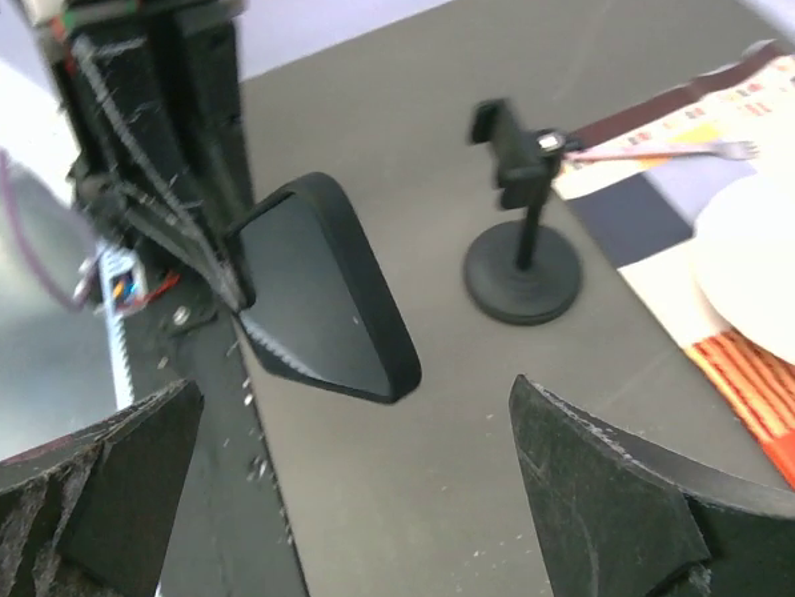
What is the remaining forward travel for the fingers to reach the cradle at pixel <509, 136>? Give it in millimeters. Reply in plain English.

The forward distance from the fingertips along the gripper's pointing direction to the cradle at pixel <509, 136> is 235 millimetres.

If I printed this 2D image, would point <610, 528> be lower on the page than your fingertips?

Yes.

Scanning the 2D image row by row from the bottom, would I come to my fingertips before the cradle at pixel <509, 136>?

Yes.

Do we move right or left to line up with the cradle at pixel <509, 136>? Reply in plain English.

Measured against the claw, the cradle at pixel <509, 136> lies right.

